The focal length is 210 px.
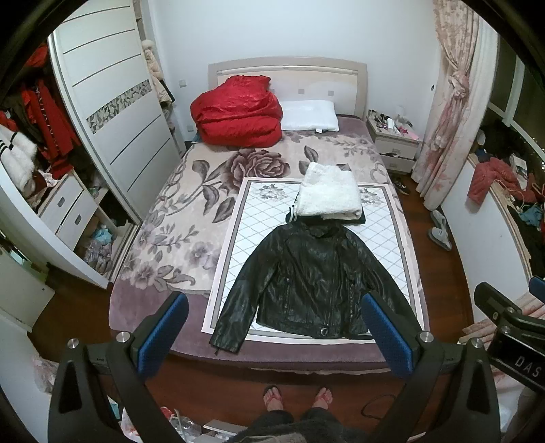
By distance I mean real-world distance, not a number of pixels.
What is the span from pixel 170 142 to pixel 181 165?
3.133 feet

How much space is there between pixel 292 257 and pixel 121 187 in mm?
1575

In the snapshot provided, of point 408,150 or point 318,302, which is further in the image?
point 408,150

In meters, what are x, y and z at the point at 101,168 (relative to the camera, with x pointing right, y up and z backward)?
(-1.355, 0.505, -1.206)

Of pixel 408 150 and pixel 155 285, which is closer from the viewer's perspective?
pixel 155 285

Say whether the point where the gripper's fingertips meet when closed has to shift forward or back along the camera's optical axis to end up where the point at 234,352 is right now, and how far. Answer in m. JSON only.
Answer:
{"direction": "forward", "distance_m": 0.528}

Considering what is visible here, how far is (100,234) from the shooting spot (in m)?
1.474

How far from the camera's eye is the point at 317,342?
676 mm

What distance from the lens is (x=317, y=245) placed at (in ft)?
3.030

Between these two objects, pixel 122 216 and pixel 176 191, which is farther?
pixel 122 216

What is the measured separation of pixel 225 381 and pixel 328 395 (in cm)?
60.4

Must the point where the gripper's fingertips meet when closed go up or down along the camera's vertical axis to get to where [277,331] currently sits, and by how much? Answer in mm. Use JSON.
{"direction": "down", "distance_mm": 334}

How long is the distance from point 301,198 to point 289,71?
1.436 metres

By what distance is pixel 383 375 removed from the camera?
2.991 feet

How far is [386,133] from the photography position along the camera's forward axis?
1.550 m

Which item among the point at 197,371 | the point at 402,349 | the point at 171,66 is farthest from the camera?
the point at 171,66

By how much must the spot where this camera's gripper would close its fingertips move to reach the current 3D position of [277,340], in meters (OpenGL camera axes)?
(0.024, -0.363, -0.562)

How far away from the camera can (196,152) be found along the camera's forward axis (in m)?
1.440

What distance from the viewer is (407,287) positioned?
78.5cm

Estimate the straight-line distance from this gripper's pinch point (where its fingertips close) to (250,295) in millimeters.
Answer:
697

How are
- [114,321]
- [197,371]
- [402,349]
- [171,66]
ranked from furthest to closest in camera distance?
[171,66] > [197,371] > [114,321] > [402,349]

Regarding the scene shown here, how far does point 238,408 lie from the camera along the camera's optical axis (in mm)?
876

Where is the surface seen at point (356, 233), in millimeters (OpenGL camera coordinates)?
(420, -9, -966)

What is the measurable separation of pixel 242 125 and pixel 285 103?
2.231 feet

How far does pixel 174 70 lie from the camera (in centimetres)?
157.8

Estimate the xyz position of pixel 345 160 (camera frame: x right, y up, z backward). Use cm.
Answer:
(51.3, 49.3, -132.0)

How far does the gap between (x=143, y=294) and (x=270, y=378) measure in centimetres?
83.1
